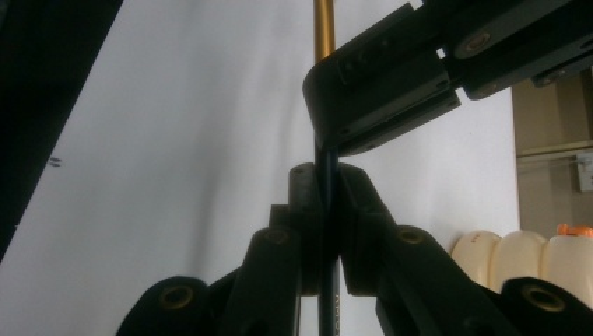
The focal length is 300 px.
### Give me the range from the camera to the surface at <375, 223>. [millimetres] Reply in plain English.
It's roughly 70 mm from the lens.

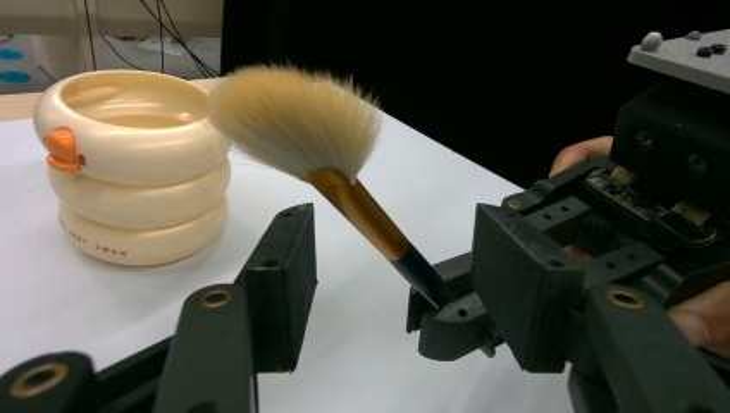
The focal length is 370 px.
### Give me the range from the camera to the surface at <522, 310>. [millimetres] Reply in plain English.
It's roughly 77 mm from the lens.

